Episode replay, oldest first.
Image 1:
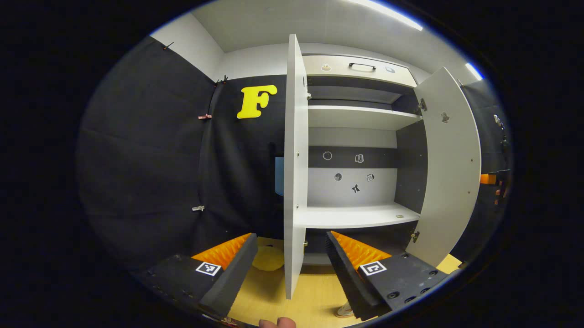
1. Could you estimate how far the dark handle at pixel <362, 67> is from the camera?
Its depth is about 410 mm.
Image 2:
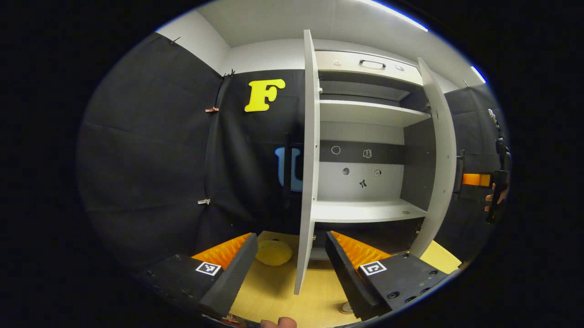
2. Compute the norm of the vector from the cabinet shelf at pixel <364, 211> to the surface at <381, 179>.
approx 292 mm
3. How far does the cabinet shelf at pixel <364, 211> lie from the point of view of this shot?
That's 533 mm.
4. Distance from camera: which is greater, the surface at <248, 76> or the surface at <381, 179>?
It's the surface at <248, 76>.
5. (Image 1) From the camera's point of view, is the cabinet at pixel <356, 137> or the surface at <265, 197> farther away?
The surface at <265, 197> is further.
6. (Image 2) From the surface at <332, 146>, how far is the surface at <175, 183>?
Straight line: 914 mm.
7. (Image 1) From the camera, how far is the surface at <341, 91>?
Looks like 587 mm.
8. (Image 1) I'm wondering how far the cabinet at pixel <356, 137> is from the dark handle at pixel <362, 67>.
Roughly 429 mm in a straight line.
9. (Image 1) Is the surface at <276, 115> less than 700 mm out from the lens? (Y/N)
N
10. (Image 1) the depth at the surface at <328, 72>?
I'd say 437 mm.
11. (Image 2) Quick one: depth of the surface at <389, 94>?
Estimated at 549 mm.
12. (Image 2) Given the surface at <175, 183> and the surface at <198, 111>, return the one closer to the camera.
That's the surface at <175, 183>.
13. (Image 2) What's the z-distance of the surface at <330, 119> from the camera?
Somewhere near 696 mm.
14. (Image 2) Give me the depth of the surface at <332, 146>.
746 mm, roughly.
